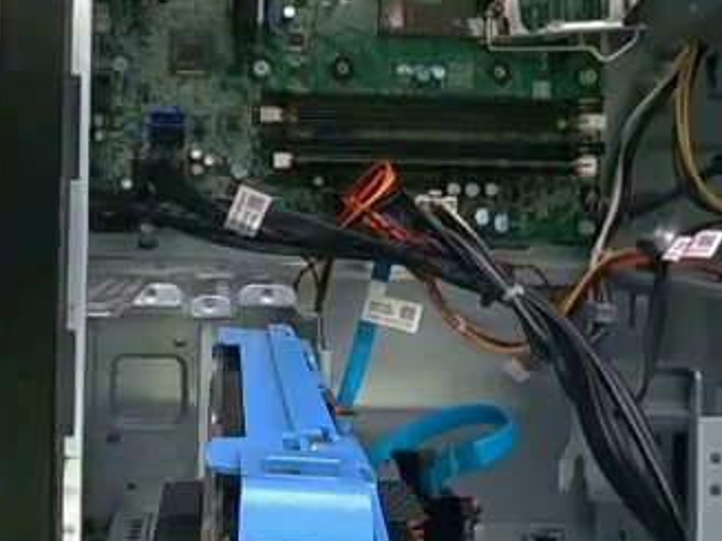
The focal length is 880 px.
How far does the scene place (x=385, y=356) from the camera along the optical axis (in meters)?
0.44

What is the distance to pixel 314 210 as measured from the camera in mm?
411

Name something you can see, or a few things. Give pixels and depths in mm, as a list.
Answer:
- blue carrier (296,495): 117 mm

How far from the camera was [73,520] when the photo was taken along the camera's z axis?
26.0 centimetres

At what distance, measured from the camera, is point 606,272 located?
42.0 cm

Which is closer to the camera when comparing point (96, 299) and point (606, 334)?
point (96, 299)

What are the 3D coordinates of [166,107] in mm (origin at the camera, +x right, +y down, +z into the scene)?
(-90, -76, 399)

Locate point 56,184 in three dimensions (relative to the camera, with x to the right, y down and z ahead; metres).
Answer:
(-0.088, -0.025, 0.245)

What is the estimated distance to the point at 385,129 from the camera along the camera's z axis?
40.8cm

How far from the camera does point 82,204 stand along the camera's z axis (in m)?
0.25

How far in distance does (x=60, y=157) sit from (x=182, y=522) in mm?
143

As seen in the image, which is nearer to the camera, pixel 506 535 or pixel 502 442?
pixel 502 442

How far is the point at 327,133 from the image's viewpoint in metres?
0.40

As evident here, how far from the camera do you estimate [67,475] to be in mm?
258

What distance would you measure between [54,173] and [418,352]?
9.51 inches

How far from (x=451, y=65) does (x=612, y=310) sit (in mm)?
133

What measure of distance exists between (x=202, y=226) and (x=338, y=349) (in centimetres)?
11.7

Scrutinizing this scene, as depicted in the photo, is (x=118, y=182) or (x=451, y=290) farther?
(x=451, y=290)
